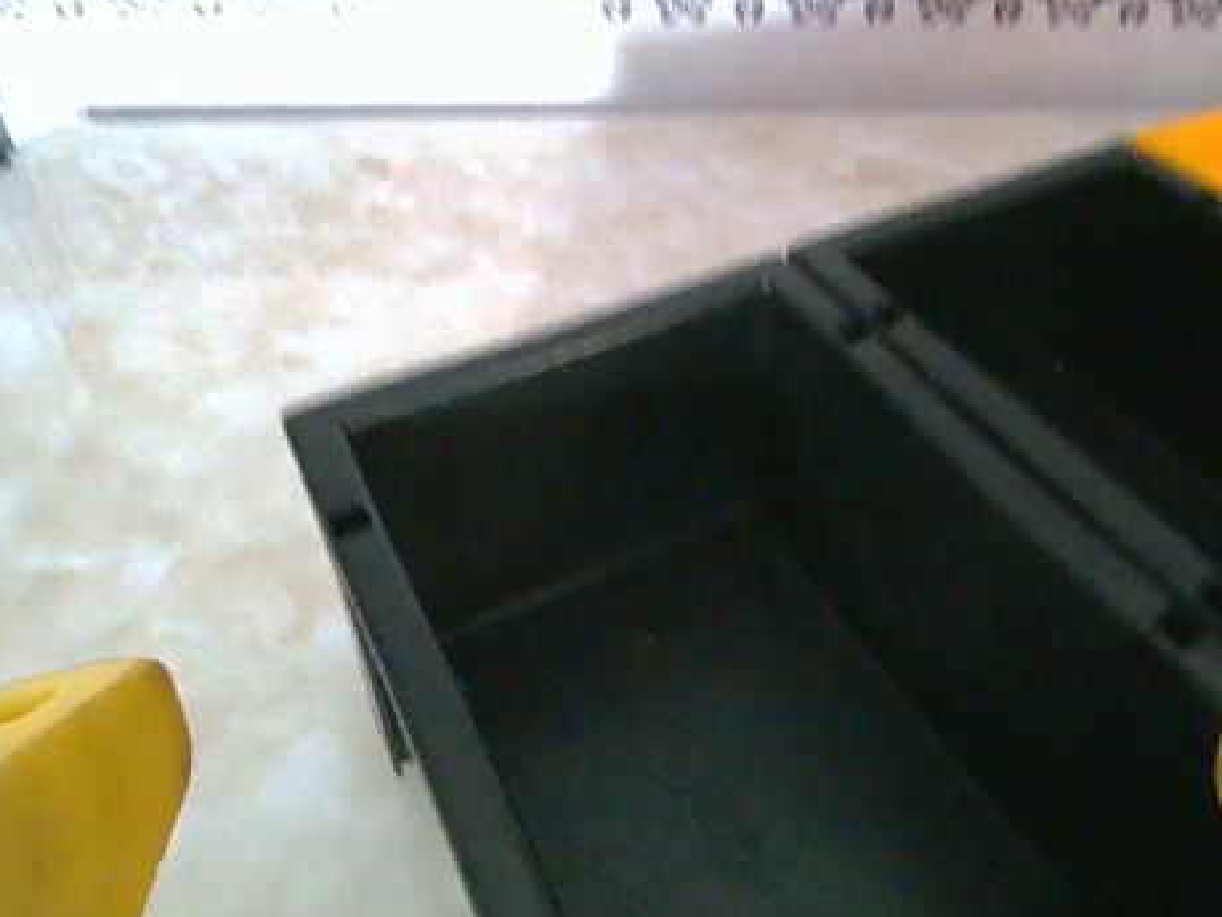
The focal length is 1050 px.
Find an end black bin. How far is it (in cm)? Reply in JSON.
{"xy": [761, 673], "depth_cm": 25.3}
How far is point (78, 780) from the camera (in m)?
0.079
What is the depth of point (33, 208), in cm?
40.7
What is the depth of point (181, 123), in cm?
46.2
